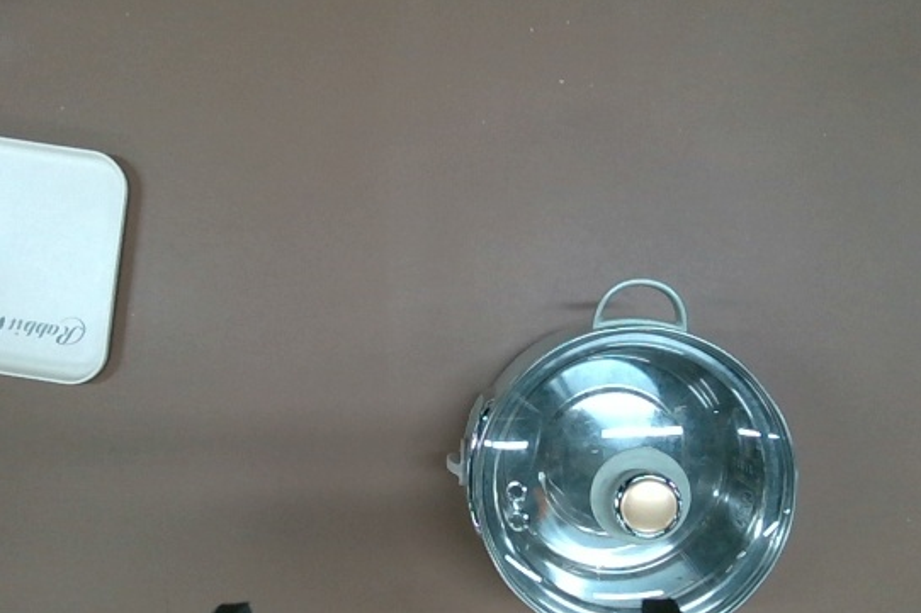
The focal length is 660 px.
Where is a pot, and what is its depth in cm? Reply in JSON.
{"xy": [626, 471], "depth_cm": 45.3}
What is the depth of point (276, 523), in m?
0.632
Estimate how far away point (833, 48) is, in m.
0.595
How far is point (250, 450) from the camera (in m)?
0.628
